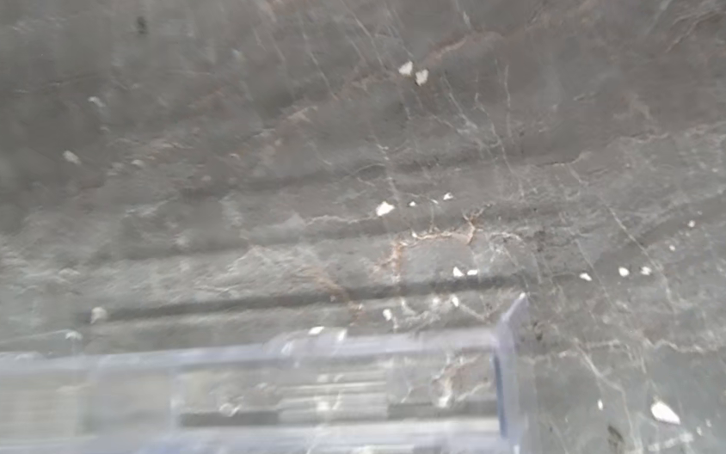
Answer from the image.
Input: How far away from the viewer does point (54, 271) sit? I need it in millimeters. Use a full sentence.
Output: The camera is separated from point (54, 271) by 284 mm.
Input: Would point (337, 33) be farther from the viewpoint than point (669, 100)?
Output: yes
Input: How far does the camera sit from point (142, 208)? I need it in millimeters. Use a full sentence.
Output: Point (142, 208) sits 270 mm from the camera.
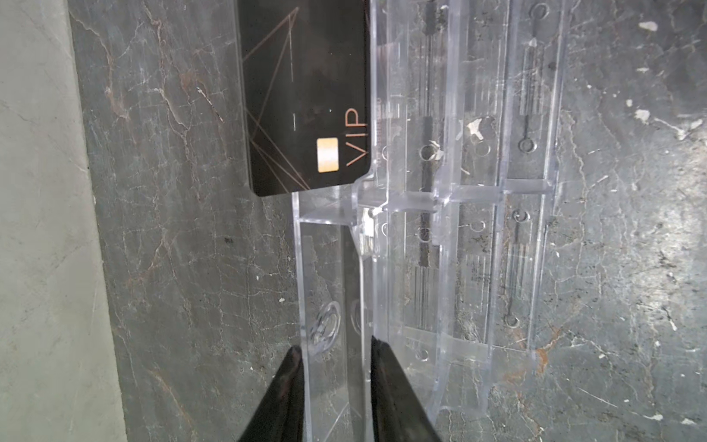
Input: How far away from the viewer does point (266, 51) sit? I need it in millimeters. Use a full sentence.
Output: The camera is separated from point (266, 51) by 82 mm.
Input: Would point (312, 96) be farther from the viewpoint than point (221, 43)?
Output: no
Input: How far does the camera sit from point (137, 305)? I need it in millimeters. Use a full sentence.
Output: Point (137, 305) sits 302 mm from the camera.
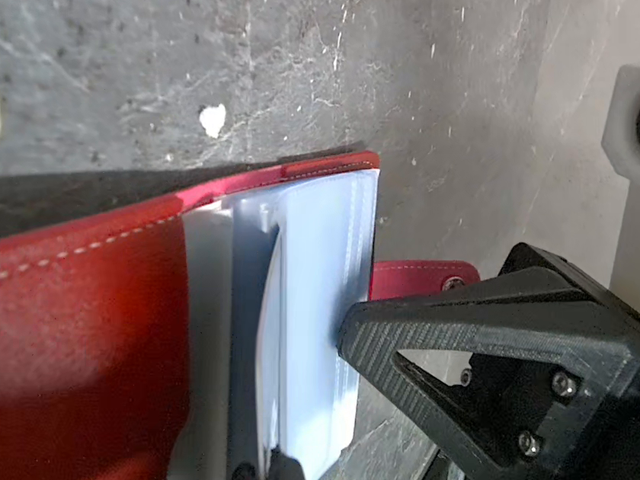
Input: How far away from the viewer does point (382, 462) sit? I need it in millimeters. Use a full sentence.
Output: The camera is separated from point (382, 462) by 272 mm.
Input: Would point (327, 104) be farther from the viewpoint than point (269, 68)?
Output: yes
Input: How far does the camera sit from point (110, 203)? I need it in millimeters. Use a full sentence.
Output: Point (110, 203) sits 85 mm from the camera.
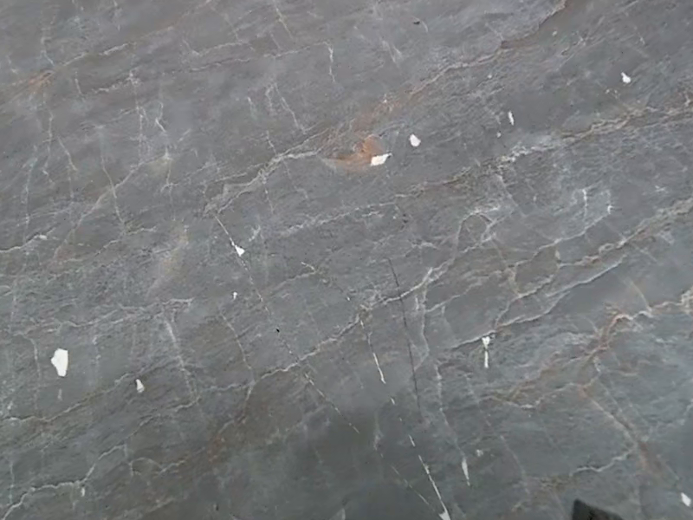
Input: How far away from the viewer does point (106, 236) sit? I need it in millimeters. Use a full sentence.
Output: The camera is separated from point (106, 236) by 220 mm.
Input: Would point (555, 243) be farther from the viewpoint than point (651, 56)?
Output: no
Input: How far does the camera sit from point (165, 404)? I need it in millimeters. Use a full sentence.
Output: Point (165, 404) sits 180 mm from the camera.
